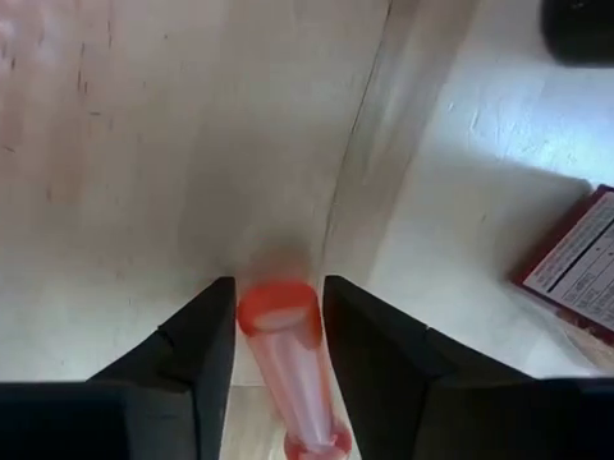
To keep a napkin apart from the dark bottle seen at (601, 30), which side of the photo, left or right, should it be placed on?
left
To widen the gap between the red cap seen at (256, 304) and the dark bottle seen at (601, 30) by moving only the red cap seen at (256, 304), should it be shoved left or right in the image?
left
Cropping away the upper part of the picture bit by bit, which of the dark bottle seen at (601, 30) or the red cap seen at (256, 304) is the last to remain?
the red cap
